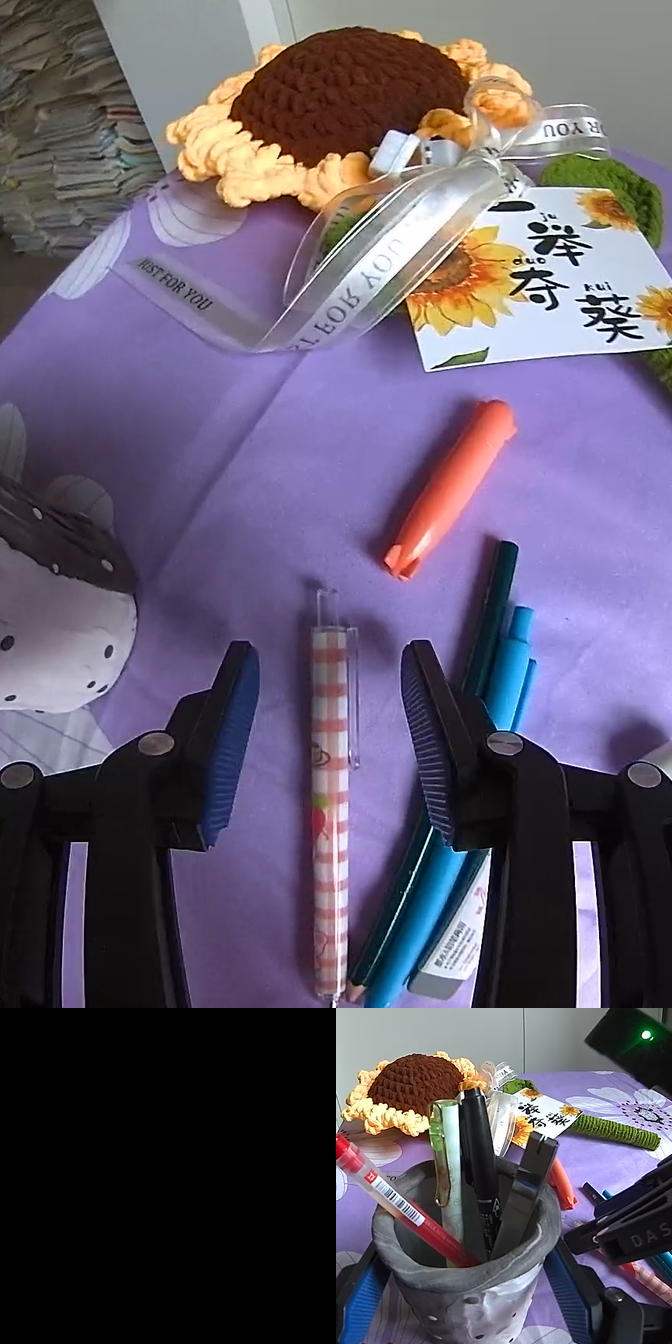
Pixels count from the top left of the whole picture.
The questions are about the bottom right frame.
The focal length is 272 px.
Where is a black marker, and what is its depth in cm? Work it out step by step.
Pixel: (479, 1156)
Edges: (470, 1088), (490, 1251)
Size in pixels = sqrt((490 - 470)**2 + (1251 - 1088)**2) = 164 px
Physical size ~ 7.2 cm
Distance from the camera = focal length * physical size / size in pixels = 272 * 7.2 / 164 = 11.9 cm
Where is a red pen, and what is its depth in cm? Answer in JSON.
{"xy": [399, 1205], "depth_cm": 9.7}
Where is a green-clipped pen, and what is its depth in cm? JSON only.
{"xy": [450, 1163], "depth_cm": 10.8}
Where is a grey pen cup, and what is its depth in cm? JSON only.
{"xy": [470, 1307], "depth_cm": 8.4}
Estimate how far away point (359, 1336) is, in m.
0.07
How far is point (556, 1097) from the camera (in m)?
0.41
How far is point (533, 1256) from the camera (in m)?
0.08
